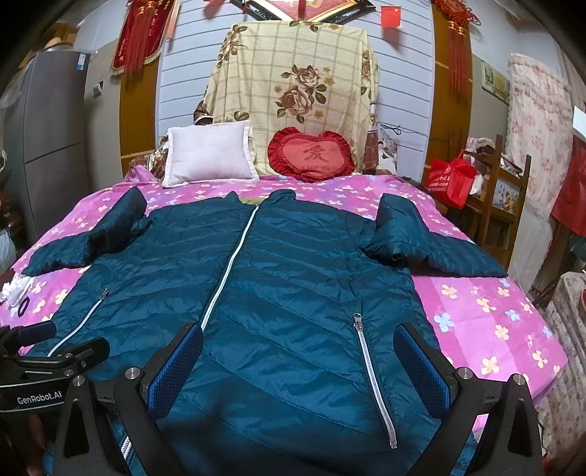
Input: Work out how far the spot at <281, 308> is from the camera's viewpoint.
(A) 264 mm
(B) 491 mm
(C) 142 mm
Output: (A) 264 mm
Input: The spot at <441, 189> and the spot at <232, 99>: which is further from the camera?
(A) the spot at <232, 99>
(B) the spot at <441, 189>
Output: (B) the spot at <441, 189>
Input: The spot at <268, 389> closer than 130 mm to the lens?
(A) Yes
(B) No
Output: (B) No
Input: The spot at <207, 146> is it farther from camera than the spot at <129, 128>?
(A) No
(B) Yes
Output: (A) No
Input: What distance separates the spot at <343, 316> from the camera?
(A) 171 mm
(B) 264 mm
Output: (B) 264 mm
